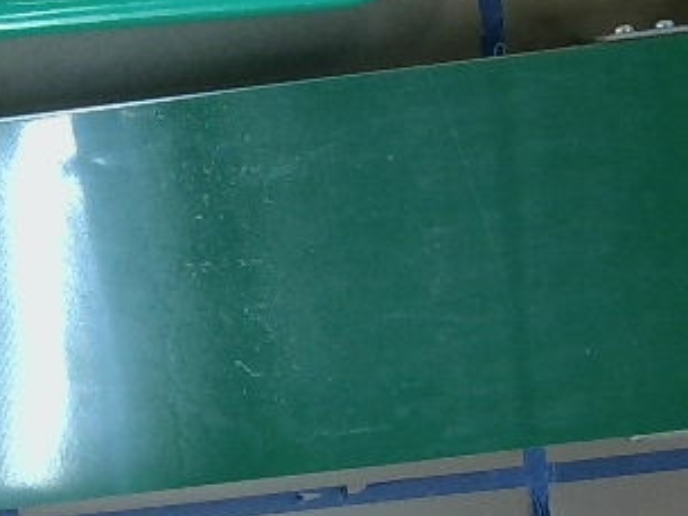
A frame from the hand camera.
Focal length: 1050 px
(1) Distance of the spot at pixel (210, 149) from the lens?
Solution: 38.8 centimeters.
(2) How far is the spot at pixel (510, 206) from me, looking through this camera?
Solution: 38.0 centimeters.
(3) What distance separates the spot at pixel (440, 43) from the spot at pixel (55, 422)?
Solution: 21.5 centimeters.
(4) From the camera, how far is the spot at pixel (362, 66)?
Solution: 44.2 centimeters.
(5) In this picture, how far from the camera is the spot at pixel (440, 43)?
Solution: 43.7 centimeters.
